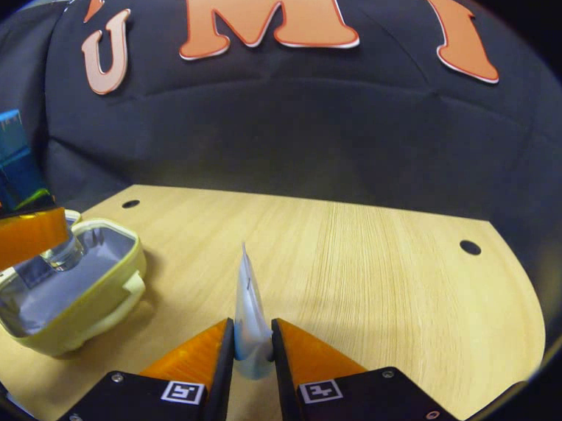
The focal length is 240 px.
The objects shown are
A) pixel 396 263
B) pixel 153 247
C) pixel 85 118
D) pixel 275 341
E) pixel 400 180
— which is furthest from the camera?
pixel 85 118

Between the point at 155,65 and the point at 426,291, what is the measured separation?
73.4 cm

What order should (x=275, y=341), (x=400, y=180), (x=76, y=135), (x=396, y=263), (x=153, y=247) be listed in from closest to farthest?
1. (x=275, y=341)
2. (x=396, y=263)
3. (x=153, y=247)
4. (x=400, y=180)
5. (x=76, y=135)

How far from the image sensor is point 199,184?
2.014 ft

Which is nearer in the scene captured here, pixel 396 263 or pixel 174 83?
pixel 396 263

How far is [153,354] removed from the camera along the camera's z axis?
7.92 inches

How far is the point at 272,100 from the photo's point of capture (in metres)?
0.42

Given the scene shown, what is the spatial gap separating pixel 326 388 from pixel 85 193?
0.99 metres

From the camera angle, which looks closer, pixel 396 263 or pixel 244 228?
pixel 396 263

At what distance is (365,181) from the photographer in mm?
495

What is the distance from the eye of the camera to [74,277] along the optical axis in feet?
0.92

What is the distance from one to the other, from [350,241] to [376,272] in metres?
0.09

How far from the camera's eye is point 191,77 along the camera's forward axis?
1.355ft

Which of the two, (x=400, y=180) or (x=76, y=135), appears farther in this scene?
(x=76, y=135)

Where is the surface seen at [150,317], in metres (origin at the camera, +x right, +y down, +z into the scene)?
(-0.170, 0.163, 0.253)

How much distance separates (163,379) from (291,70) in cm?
48.5

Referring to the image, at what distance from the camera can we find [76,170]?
25.12 inches

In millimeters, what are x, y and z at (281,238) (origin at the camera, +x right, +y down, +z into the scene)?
(2, 58, 427)

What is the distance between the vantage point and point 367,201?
52.9cm

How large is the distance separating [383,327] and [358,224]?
0.839 ft

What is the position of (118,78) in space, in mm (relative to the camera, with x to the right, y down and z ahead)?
(-415, -416, 428)

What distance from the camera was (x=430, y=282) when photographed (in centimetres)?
30.7

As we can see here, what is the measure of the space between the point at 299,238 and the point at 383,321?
22.4cm
